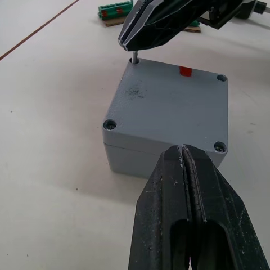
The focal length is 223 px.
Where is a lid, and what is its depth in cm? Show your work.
Position in the image: (167, 104)
Edges: (113, 99), (227, 122)
Size in the image = sqrt((227 - 113)^2 + (122 - 99)^2) = 116 px
True size ≈ 7.4 cm
Depth = focal length * true size / size in the image = 223 * 7.4 / 116 = 14.2 cm
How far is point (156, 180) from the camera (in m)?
0.074
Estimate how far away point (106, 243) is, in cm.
14.2
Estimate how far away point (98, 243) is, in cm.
14.2
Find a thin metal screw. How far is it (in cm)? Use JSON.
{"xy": [133, 58], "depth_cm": 15.9}
